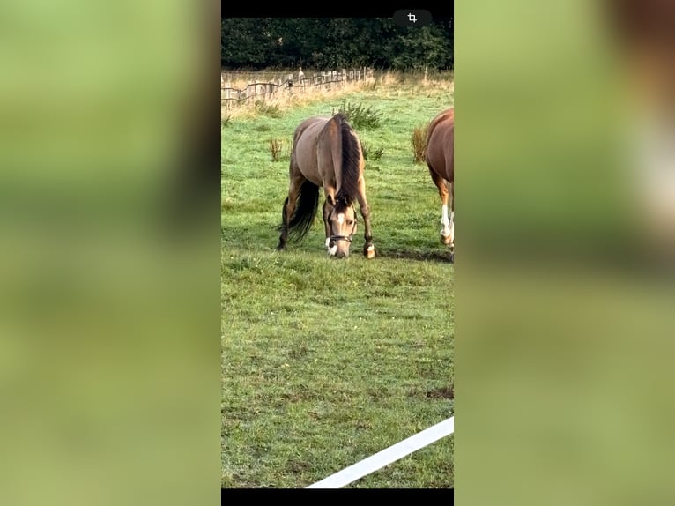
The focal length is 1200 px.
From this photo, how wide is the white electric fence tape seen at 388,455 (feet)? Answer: 0.1
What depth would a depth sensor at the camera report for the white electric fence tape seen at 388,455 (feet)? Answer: 9.4
